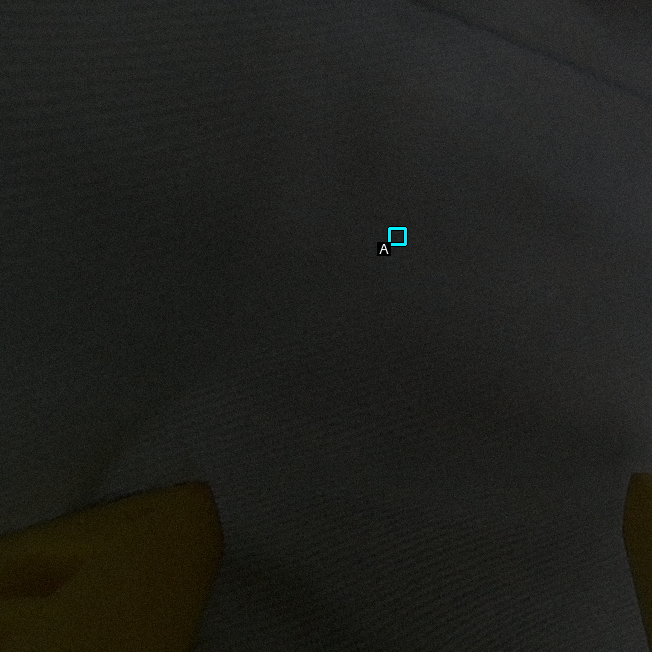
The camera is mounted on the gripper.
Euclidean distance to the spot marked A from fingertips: 44 mm
